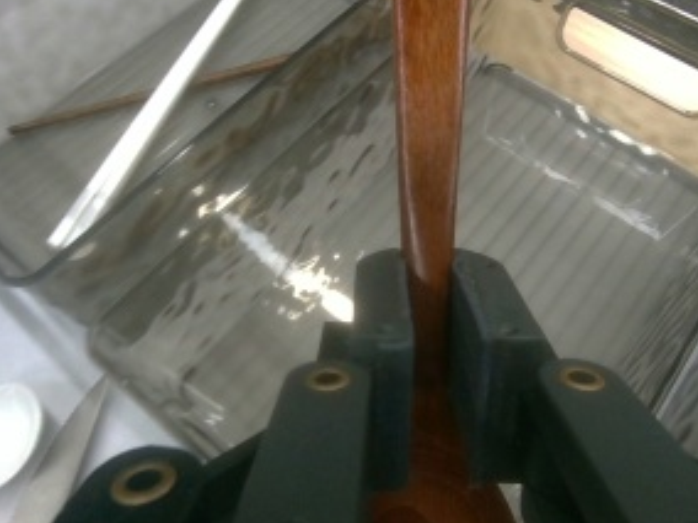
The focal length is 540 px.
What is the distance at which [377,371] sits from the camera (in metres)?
0.073

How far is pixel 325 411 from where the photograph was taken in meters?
0.064

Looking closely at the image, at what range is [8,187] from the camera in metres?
0.297

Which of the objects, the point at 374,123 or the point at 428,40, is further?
the point at 374,123

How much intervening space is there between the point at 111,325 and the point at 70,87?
0.206 metres

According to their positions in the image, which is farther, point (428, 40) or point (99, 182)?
point (99, 182)

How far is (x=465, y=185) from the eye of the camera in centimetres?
28.0

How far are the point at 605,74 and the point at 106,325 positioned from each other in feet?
0.865

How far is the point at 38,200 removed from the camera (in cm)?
29.2

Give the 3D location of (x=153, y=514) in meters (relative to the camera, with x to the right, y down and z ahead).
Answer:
(-0.019, 0.025, 0.054)

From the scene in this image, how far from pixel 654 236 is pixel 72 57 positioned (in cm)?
33.6

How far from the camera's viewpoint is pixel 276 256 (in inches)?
10.10

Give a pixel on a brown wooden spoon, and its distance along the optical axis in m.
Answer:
(428, 109), 0.079 m

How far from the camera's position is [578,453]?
56 mm

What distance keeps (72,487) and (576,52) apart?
1.038 ft

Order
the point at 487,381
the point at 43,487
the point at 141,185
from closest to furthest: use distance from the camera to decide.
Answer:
the point at 487,381 < the point at 141,185 < the point at 43,487

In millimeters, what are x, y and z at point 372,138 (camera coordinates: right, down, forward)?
(12, -60, 258)

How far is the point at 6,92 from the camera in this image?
0.976ft
